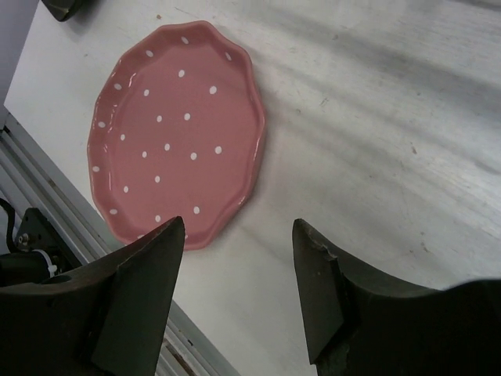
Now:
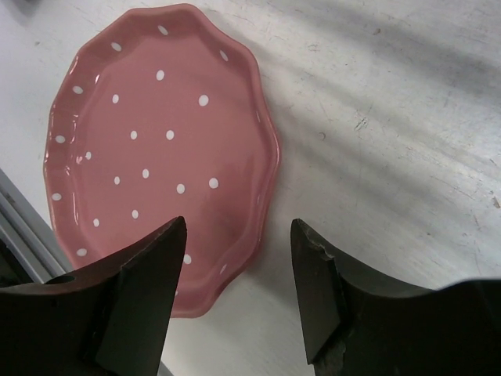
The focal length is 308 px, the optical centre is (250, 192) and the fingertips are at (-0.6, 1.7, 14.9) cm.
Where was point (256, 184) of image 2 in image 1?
[249, 148]
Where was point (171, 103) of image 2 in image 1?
[188, 94]
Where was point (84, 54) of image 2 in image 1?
[125, 60]
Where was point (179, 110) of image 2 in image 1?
[194, 98]
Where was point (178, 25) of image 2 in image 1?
[196, 36]
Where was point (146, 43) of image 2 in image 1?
[172, 50]
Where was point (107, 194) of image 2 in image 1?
[136, 166]
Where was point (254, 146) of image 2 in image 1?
[248, 120]
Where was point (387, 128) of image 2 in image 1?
[342, 103]
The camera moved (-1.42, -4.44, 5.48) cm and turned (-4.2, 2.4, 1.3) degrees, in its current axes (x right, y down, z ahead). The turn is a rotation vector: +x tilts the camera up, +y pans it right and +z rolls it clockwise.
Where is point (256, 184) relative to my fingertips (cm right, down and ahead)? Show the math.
In image 1: (249, 148)
Lens distortion: small
Corrected for the turn = (249, 148) rotated by (4.2, -2.4, -1.3) degrees = (235, 125)
Parallax in y = 125 − 184 = -59 px
Pixels from centre = 125 − 192 = -67 px
Depth = (focal length × move down − pixels from centre × move ahead) ÷ parallax = (308 × (-4.44) − (-67) × 5.48) ÷ (-59) = (-1367.52 − (-367.16)) ÷ (-59) = -1000.36 ÷ (-59) = 17.0 cm
Right of the camera = (x − centre x) × depth ÷ focal length = (256 − 250) × 17.0 ÷ 308 = 0.3 cm
Down from the camera = (y − centre y) × depth ÷ focal length = (184 − 192) × 17.0 ÷ 308 = -0.4 cm
Offset = (right, down, depth) − fingertips = (0.3, -0.4, 17.0) − (-0.6, 1.7, 14.9) = (0.9, -2.1, 2.1) cm
Between the fingers? no
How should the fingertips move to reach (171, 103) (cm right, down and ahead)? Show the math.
In image 1: (188, 94)
Lens distortion: small
Corrected for the turn = (188, 94) rotated by (4.2, -2.4, -1.3) degrees = (170, 69)
Parallax in y = 69 − 103 = -34 px
Pixels from centre = 69 − 192 = -123 px
Depth = (focal length × move down − pixels from centre × move ahead) ÷ parallax = (308 × (-4.44) − (-123) × 5.48) ÷ (-34) = (-1367.52 − (-674.04)) ÷ (-34) = -693.48 ÷ (-34) = 20.4 cm
Right of the camera = (x − centre x) × depth ÷ focal length = (171 − 250) × 20.4 ÷ 308 = -5.2 cm
Down from the camera = (y − centre y) × depth ÷ focal length = (103 − 192) × 20.4 ÷ 308 = -5.9 cm
Offset = (right, down, depth) − fingertips = (-5.2, -5.9, 20.4) − (-0.6, 1.7, 14.9) = (-4.6, -7.6, 5.5) cm
Between the fingers? no
